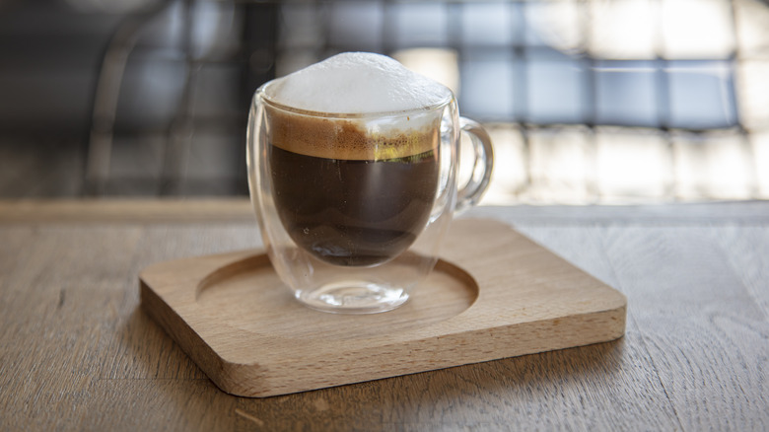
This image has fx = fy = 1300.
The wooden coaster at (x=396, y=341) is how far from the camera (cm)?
About 49.1 centimetres
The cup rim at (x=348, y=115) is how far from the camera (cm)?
About 50.1 centimetres
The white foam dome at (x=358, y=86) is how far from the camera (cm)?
About 51.0 centimetres
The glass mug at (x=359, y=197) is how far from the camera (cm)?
About 51.4 centimetres
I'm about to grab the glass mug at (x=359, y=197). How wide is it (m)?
About 0.081 metres
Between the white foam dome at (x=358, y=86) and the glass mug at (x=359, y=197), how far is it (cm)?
About 4.4 centimetres
